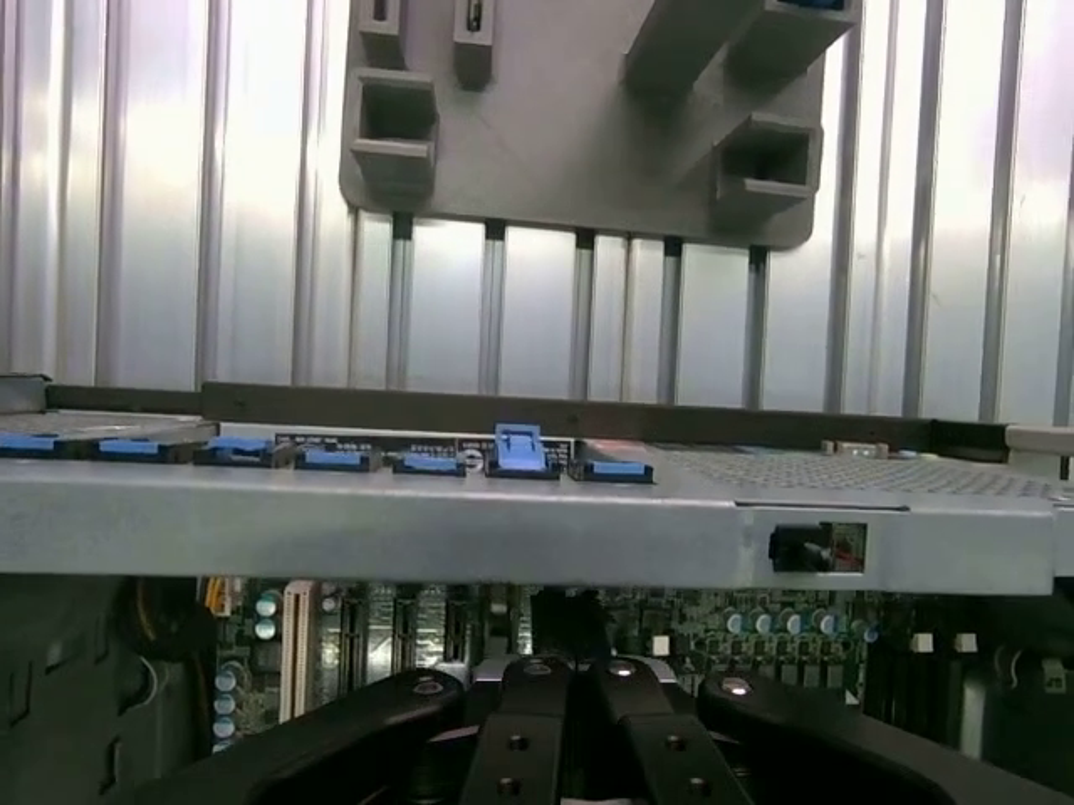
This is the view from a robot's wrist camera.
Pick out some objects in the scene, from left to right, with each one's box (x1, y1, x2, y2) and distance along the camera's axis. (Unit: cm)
1. blue plastic latch: [97, 439, 161, 456]; 13.3 cm
2. blue plastic latch: [206, 436, 272, 453]; 14.0 cm
3. green circuit board: [213, 579, 881, 748]; 26.7 cm
4. blue plastic latch: [302, 449, 368, 468]; 13.9 cm
5. gray plastic bracket: [341, 0, 861, 248]; 29.2 cm
6. blue plastic latch: [403, 454, 458, 473]; 14.2 cm
7. blue plastic latch: [495, 424, 549, 473]; 15.6 cm
8. blue plastic latch: [589, 461, 649, 478]; 14.4 cm

